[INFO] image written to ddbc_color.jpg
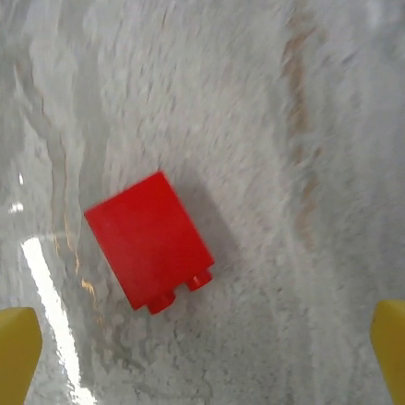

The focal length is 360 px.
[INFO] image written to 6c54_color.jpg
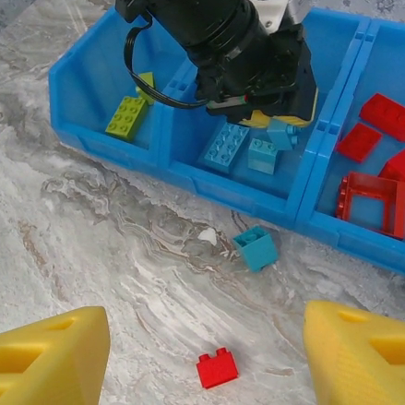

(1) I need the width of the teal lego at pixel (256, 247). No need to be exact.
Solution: It measures about 3 cm.
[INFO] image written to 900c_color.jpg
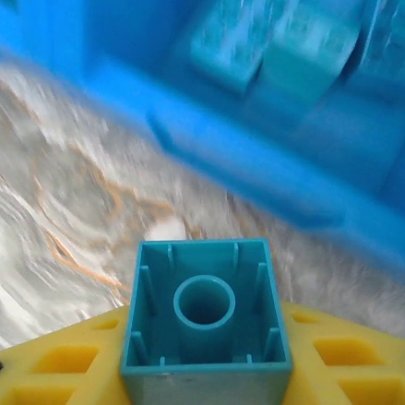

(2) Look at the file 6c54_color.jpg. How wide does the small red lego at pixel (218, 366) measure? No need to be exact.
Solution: Close to 3 cm.
